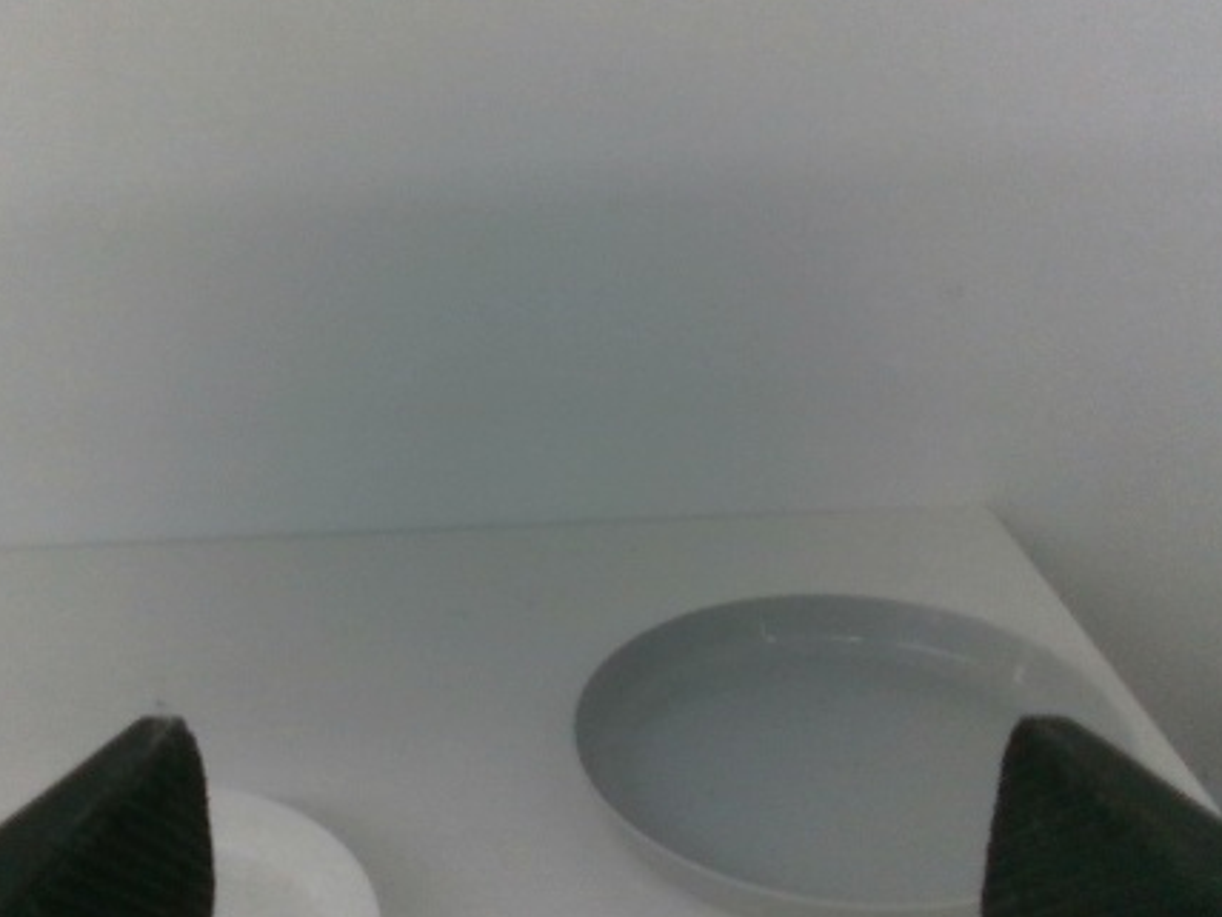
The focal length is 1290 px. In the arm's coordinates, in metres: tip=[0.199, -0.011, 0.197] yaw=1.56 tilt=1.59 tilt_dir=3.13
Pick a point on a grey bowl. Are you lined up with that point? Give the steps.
Grey bowl: pixel (857, 758)
Going straight down, the gripper lands: below the image
Offset right in the image ~ 0.099 m
Offset up in the image ~ 0.305 m
Image right, in the arm's axes = (cos(yaw), sin(yaw)) = (cos(1.56), sin(1.56)) = (0.011, 1.000)
Image up, in the arm's axes = (-sin(yaw), cos(yaw)) = (-1.000, 0.011)
Move = offset right * image right + offset up * image up = 0.099 * (0.011, 1.000) + 0.305 * (-1.000, 0.011) = (-0.304, 0.102) m
New position = tip + move = (0.199, -0.011) + (-0.304, 0.102) = (-0.105, 0.091) m
Distance to move = sqrt((-0.304)**2 + 0.102**2) = 0.321 m
Lined up (within 0.02 m)? 0.321 >= 0.02, so no
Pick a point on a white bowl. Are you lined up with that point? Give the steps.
White bowl: pixel (289, 901)
Going straight down, the gripper lands: below the image
Offset right in the image ~ -0.092 m
Offset up in the image ~ 0.231 m
Image right, in the arm's axes = (cos(yaw), sin(yaw)) = (cos(1.56), sin(1.56)) = (0.011, 1.000)
Image up, in the arm's axes = (-sin(yaw), cos(yaw)) = (-1.000, 0.011)
Move = offset right * image right + offset up * image up = -0.092 * (0.011, 1.000) + 0.231 * (-1.000, 0.011) = (-0.232, -0.089) m
New position = tip + move = (0.199, -0.011) + (-0.232, -0.089) = (-0.033, -0.100) m
Distance to move = sqrt((-0.232)**2 + (-0.089)**2) = 0.248 m
Lined up (within 0.02 m)? 0.248 >= 0.02, so no
